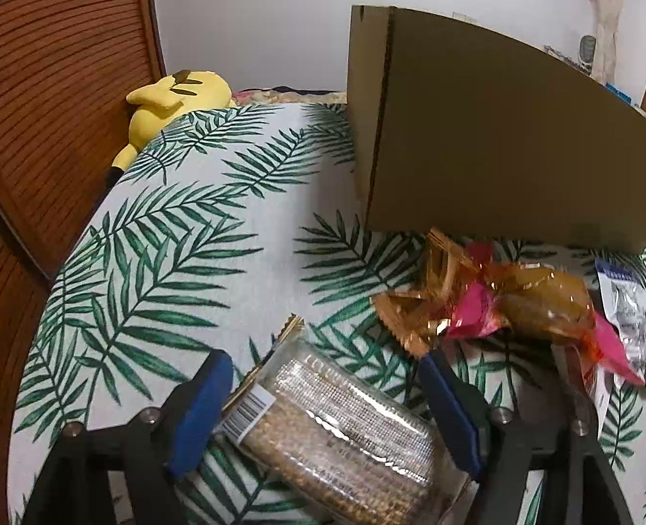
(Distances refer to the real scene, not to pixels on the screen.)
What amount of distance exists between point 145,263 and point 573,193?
0.27m

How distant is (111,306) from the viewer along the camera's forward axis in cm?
13.6

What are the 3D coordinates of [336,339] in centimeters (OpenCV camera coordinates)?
(0.6, 3.5, 13.0)

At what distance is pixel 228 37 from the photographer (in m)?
1.40

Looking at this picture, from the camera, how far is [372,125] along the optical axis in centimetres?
13.7

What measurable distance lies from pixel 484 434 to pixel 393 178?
0.400 feet

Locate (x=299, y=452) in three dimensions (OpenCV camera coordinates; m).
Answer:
(-0.008, 0.063, 0.085)

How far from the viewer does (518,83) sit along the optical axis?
93 mm

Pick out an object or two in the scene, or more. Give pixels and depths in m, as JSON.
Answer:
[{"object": "amber-and-pink wrapped snack", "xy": [513, 307], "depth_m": 0.111}]

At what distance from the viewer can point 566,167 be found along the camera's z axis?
0.12 m

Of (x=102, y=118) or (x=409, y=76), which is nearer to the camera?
(x=409, y=76)

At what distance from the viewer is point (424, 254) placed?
0.15 meters

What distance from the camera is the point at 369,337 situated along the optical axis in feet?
0.43

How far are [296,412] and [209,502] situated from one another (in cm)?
5.5

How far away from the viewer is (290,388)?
101 millimetres

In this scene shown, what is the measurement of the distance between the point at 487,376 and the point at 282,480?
3.94 inches

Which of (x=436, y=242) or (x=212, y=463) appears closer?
(x=212, y=463)

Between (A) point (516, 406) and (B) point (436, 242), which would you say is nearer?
(A) point (516, 406)
